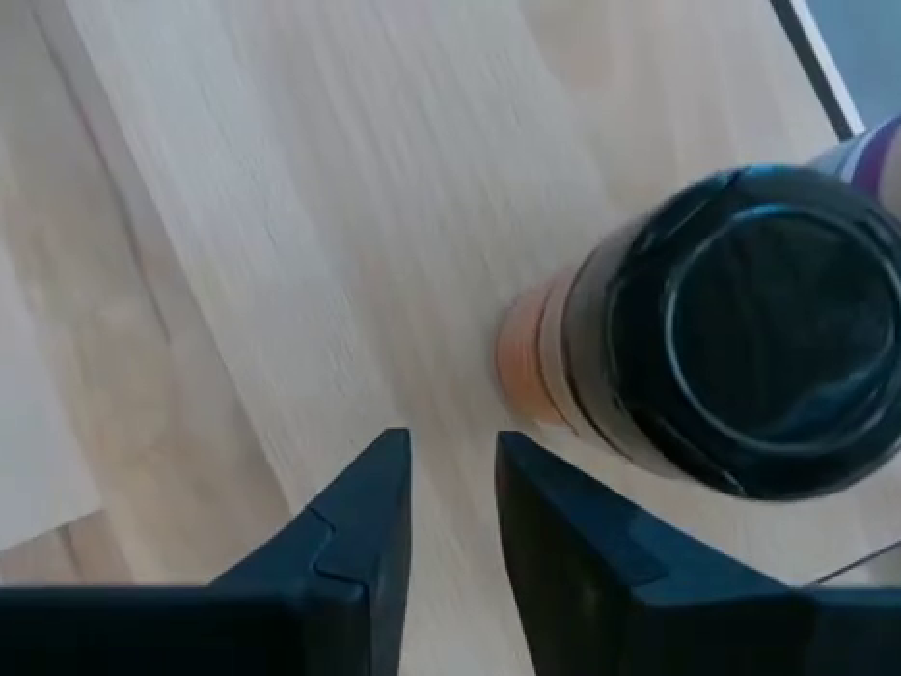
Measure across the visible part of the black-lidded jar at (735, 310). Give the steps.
True size: about 4.3 cm
Edges: (665, 205), (849, 481)
Size in the image = sqrt((849 - 665)^2 + (481 - 205)^2) = 332 px
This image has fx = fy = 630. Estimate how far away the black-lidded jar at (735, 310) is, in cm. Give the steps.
Distance = focal length * true size / size in the image = 630 * 4.3 / 332 = 8.2 cm
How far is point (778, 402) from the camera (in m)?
0.080
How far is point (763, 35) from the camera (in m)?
0.189
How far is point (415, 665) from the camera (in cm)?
18.0
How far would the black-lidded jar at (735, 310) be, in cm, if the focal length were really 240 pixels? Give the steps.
Distance = focal length * true size / size in the image = 240 * 4.3 / 332 = 3.1 cm
